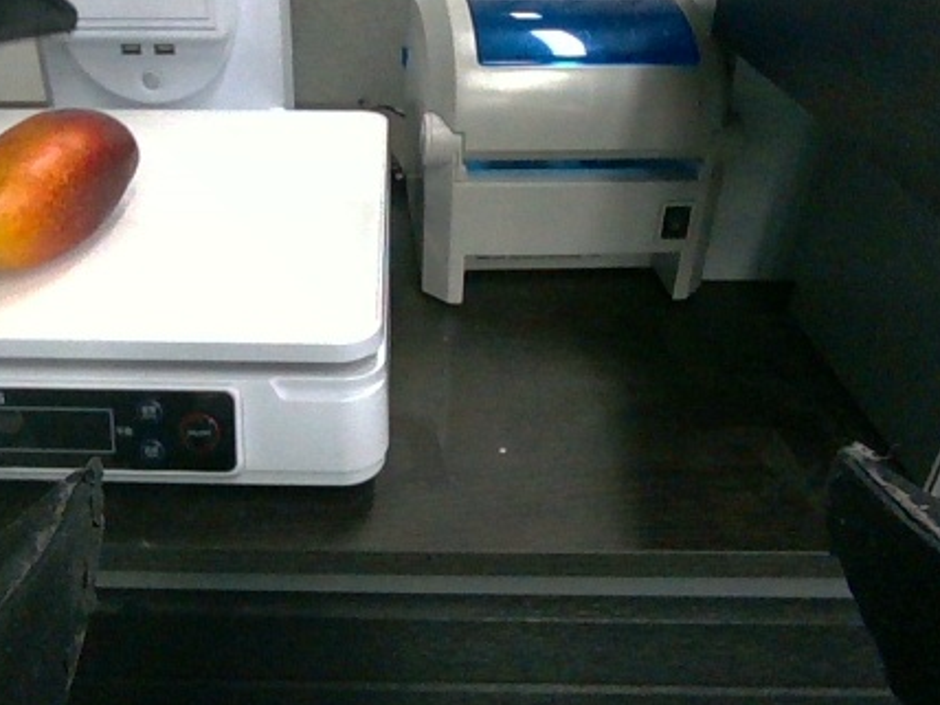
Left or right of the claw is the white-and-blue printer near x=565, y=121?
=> right
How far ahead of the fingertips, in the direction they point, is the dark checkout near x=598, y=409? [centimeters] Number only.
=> 29.8
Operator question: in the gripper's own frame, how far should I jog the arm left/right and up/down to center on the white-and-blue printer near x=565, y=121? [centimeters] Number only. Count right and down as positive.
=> 9.2, 9.3
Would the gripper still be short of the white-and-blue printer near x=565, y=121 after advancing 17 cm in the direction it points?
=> Yes
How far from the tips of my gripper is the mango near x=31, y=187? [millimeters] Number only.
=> 331
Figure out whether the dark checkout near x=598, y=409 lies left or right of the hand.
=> right
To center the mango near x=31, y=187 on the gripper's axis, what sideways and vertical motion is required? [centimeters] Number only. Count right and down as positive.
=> -16.0, 8.3
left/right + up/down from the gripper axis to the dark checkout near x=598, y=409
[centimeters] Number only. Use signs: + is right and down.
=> 10.6, 21.6
